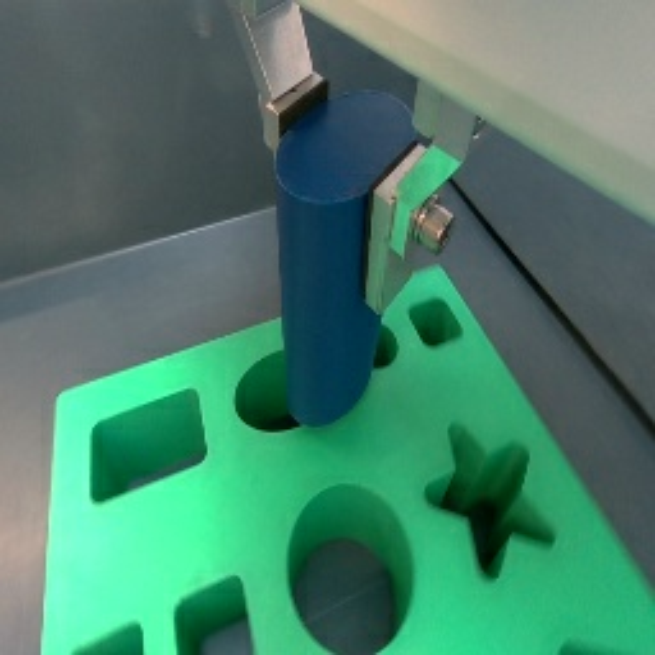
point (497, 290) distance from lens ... 32.2cm
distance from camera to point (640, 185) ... 6.1cm
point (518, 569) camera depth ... 16.4cm
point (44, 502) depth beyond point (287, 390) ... 3.7cm
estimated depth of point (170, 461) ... 23.3cm
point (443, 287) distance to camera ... 25.0cm
